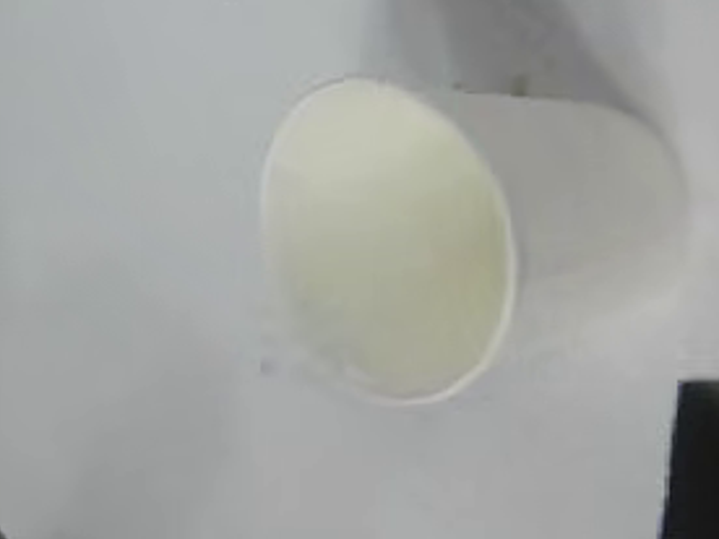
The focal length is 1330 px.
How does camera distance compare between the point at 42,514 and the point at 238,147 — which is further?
the point at 42,514

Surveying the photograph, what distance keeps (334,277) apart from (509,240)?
64mm

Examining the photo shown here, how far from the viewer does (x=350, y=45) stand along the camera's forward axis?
0.40 m

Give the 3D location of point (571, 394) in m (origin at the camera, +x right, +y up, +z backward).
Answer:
(0.053, -0.031, -0.357)

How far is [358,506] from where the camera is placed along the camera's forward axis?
1.380 feet

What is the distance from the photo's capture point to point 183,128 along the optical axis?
464mm

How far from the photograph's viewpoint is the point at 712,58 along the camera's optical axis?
1.041ft

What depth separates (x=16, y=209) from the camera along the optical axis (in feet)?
1.83

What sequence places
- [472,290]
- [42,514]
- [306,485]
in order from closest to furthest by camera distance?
1. [472,290]
2. [306,485]
3. [42,514]

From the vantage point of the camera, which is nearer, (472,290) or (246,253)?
(472,290)

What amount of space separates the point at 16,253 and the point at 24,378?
5.4cm

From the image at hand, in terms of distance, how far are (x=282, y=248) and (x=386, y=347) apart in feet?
0.11

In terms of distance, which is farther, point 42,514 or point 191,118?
point 42,514

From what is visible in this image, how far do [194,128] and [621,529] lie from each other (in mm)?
198

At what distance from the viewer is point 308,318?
309 millimetres

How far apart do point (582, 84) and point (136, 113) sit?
0.647 feet

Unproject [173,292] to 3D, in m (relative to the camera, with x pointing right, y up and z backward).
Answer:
(-0.067, -0.009, -0.480)

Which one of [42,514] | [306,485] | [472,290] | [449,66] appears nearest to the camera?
[472,290]

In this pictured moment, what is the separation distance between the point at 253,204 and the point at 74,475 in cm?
17.0

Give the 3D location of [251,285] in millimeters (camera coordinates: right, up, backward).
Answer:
(-36, -5, -446)

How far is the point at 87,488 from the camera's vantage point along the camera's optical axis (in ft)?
1.77

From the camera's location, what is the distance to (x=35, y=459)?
568 mm

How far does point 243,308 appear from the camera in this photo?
45.1 cm
